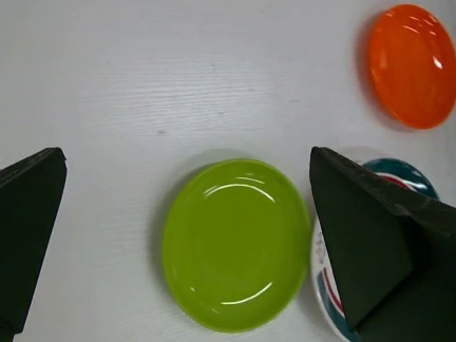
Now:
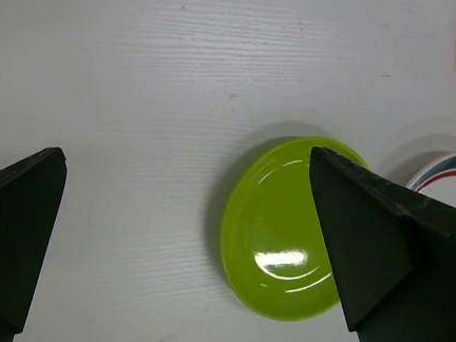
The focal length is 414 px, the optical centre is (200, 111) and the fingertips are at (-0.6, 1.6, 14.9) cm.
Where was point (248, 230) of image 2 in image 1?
[189, 252]
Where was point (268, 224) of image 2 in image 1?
[206, 244]
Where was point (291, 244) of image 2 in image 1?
[230, 260]
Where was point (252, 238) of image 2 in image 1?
[193, 258]
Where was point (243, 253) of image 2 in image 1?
[186, 273]
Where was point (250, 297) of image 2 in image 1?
[198, 314]
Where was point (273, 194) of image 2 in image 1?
[208, 216]
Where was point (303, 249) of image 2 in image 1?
[242, 264]
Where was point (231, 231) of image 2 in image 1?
[172, 253]
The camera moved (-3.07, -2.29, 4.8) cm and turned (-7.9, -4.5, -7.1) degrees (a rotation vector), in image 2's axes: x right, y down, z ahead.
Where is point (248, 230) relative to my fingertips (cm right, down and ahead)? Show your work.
Match in image 1: (189, 252)
Lens distortion: small
With the camera's turn undone = (189, 252) rotated by (7.9, 4.5, 7.1) degrees = (208, 190)
Parallax in x = 208 - 248 = -40 px
Pixels from centre = 208 - 200 = 8 px
Depth = (focal length × move right - pixels from centre × move ahead) / parallax = (414 × (-3.07) - 8 × 4.8) / (-40) = (-1270.98 - 38.4) / (-40) = -1309.38 / (-40) = 32.7 cm
Right of the camera = (x - centre x) × depth / focal length = (248 - 200) × 32.7 / 414 = 3.8 cm
Down from the camera = (y - centre y) × depth / focal length = (230 - 111) × 32.7 / 414 = 9.4 cm
From the fingertips = (right, down, depth) - fingertips = (3.8, 9.4, 32.7) - (-0.6, 1.6, 14.9) = (4.4, 7.8, 17.8) cm
Between the fingers? no
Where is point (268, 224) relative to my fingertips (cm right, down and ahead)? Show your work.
Match in image 1: (206, 244)
Lens distortion: small
With the camera's turn undone = (206, 244) rotated by (7.9, 4.5, 7.1) degrees = (225, 185)
Parallax in x = 225 - 268 = -43 px
Pixels from centre = 225 - 200 = 25 px
Depth = (focal length × move right - pixels from centre × move ahead) / parallax = (414 × (-3.07) - 25 × 4.8) / (-43) = (-1270.98 - 120) / (-43) = -1390.98 / (-43) = 32.3 cm
Right of the camera = (x - centre x) × depth / focal length = (268 - 200) × 32.3 / 414 = 5.3 cm
Down from the camera = (y - centre y) × depth / focal length = (224 - 111) × 32.3 / 414 = 8.8 cm
From the fingertips = (right, down, depth) - fingertips = (5.3, 8.8, 32.3) - (-0.6, 1.6, 14.9) = (5.9, 7.2, 17.4) cm
Between the fingers? no
